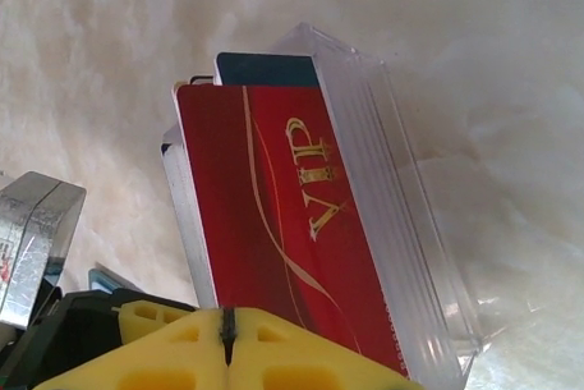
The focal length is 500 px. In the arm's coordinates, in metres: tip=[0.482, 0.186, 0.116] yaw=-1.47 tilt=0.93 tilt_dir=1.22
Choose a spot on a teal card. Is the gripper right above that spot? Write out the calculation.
Teal card: pixel (266, 69)
Going straight down, the gripper lands at: (476, 237)
Gap right in the image ≈ -0.030 m
Gap up in the image ≈ 0.051 m
Image right, in the arm's axes = (cos(yaw), sin(yaw)) = (cos(-1.47), sin(-1.47)) = (0.101, -0.995)
Image up, in the arm's axes = (-sin(yaw), cos(yaw)) = (0.995, 0.101)
Move = gap right * image right + gap up * image up = -0.030 * (0.101, -0.995) + 0.051 * (0.995, 0.101) = (0.048, 0.035) m
Goal = tip + move = (0.482, 0.186) + (0.048, 0.035) = (0.530, 0.221) m
Length of the move = sqrt(0.048^2 + 0.035^2) = 0.059 m
Lined up (within 0.02 m)? 0.059 >= 0.02, so no
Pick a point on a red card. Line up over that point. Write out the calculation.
Red card: pixel (292, 232)
Going straight down, the gripper lands at: (476, 237)
Gap right in the image ≈ -0.013 m
Gap up in the image ≈ 0.011 m
Image right, in the arm's axes = (cos(yaw), sin(yaw)) = (cos(-1.47), sin(-1.47)) = (0.101, -0.995)
Image up, in the arm's axes = (-sin(yaw), cos(yaw)) = (0.995, 0.101)
Move = gap right * image right + gap up * image up = -0.013 * (0.101, -0.995) + 0.011 * (0.995, 0.101) = (0.010, 0.014) m
Goal = tip + move = (0.482, 0.186) + (0.010, 0.014) = (0.492, 0.200) m
Length of the move = sqrt(0.010^2 + 0.014^2) = 0.017 m
Lined up to begin with (within 0.02 m)? 0.017 < 0.02, so yes
